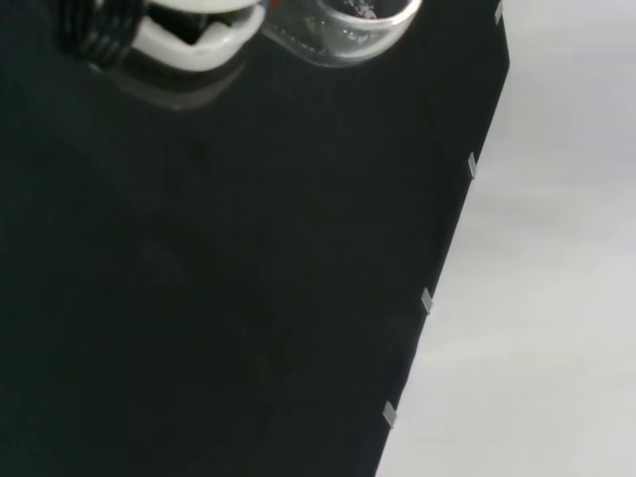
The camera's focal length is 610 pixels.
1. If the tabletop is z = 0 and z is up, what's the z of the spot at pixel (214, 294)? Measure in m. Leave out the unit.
0.000
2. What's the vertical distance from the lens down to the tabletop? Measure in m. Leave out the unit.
0.294
